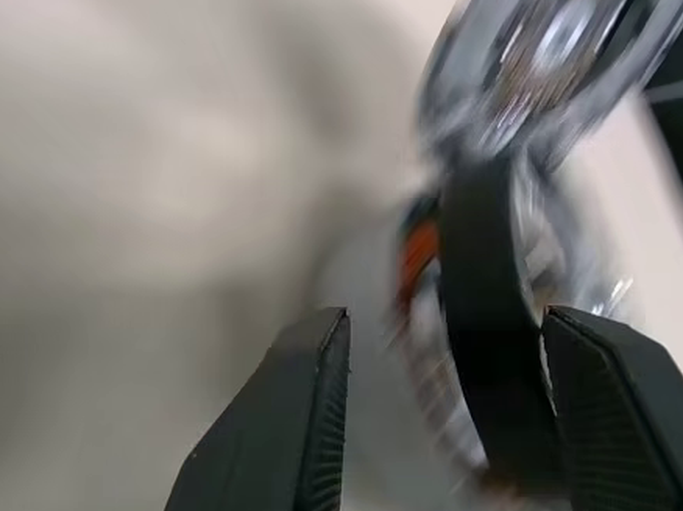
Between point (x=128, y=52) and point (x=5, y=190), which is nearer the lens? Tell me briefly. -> Closer: point (x=5, y=190)
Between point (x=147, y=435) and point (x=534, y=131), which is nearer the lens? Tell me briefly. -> Closer: point (x=147, y=435)
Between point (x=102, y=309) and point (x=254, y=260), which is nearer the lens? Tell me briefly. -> Closer: point (x=102, y=309)
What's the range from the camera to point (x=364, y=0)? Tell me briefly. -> Somewhere near 230mm.
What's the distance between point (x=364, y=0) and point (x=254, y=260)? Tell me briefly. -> ~134mm
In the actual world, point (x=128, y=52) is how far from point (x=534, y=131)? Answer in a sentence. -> My estimate is 105mm.
